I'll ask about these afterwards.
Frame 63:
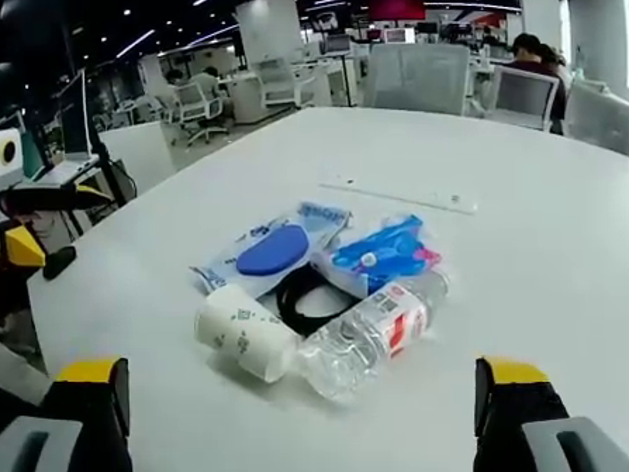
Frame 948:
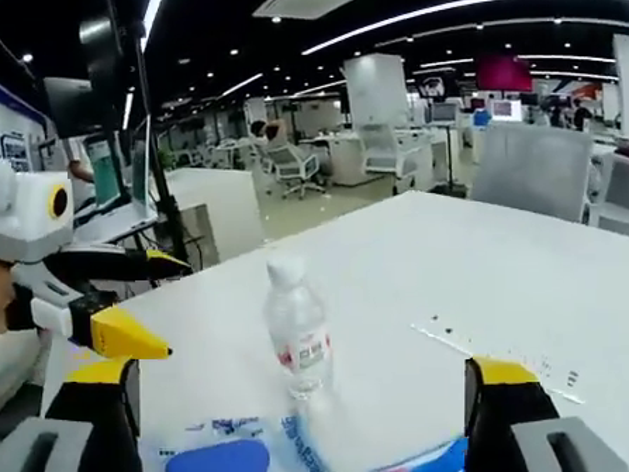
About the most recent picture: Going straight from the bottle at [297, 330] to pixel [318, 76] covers 6360 millimeters.
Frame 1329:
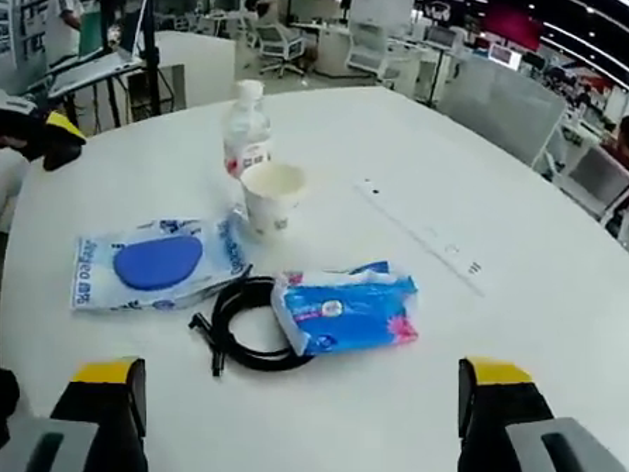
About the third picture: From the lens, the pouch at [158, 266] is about 307 millimeters away.
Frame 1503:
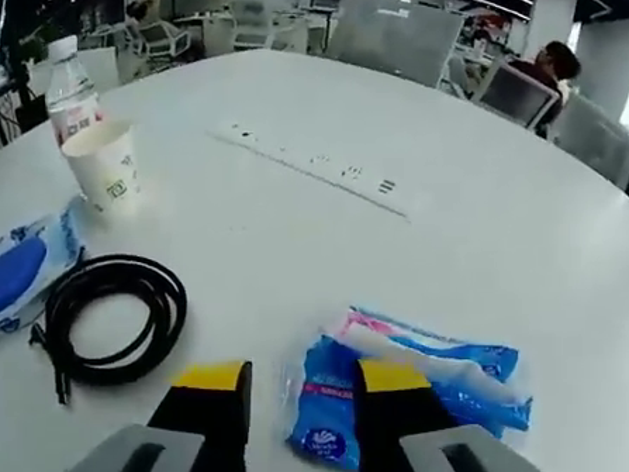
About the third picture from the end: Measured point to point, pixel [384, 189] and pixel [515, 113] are 2160 millimeters apart.
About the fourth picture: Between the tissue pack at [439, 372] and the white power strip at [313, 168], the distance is 266 millimeters.
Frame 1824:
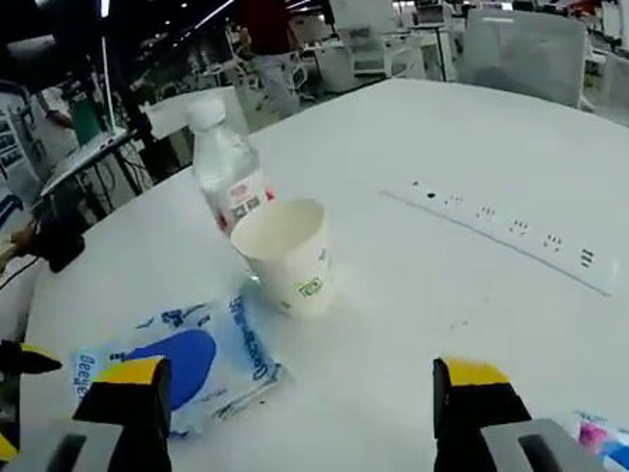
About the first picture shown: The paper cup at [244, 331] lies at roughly 245 millimeters from the camera.
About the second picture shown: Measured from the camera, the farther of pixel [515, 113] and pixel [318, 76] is pixel [318, 76].
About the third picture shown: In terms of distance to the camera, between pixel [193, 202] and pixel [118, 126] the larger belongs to pixel [118, 126].
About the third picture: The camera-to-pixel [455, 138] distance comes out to 767 millimeters.
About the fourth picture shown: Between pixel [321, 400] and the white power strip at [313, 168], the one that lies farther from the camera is the white power strip at [313, 168].
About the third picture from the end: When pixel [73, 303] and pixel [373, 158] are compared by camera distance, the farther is pixel [373, 158].
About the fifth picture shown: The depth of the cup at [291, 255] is 203 millimeters.
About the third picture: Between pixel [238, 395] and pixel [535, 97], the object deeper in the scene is pixel [535, 97].
